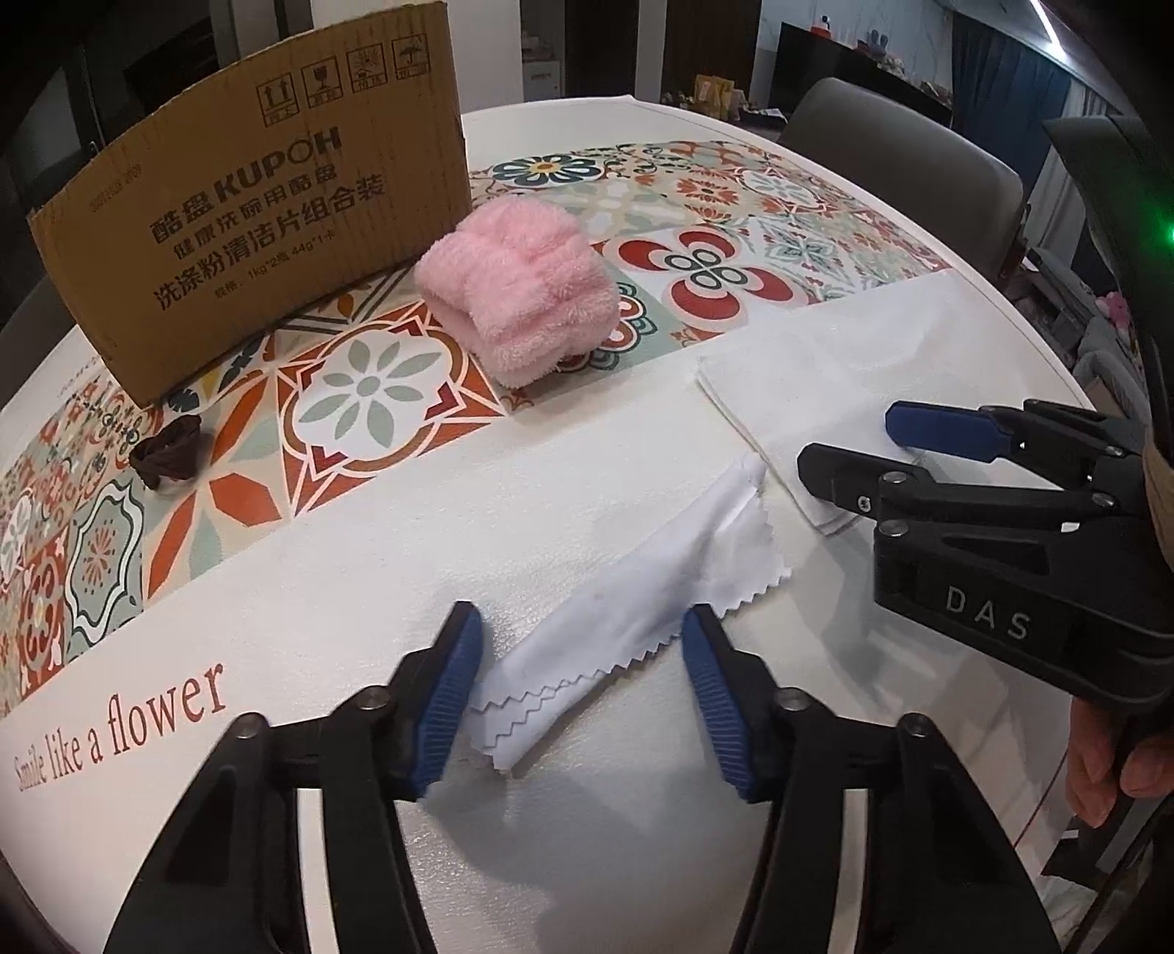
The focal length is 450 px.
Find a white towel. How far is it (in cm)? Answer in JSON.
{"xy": [715, 555], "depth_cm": 12.8}
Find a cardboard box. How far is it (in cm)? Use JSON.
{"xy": [307, 166], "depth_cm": 14.0}
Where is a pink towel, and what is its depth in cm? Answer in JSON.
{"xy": [519, 286], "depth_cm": 13.7}
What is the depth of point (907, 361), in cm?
19.0
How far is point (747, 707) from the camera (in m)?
0.076
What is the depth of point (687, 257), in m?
0.224
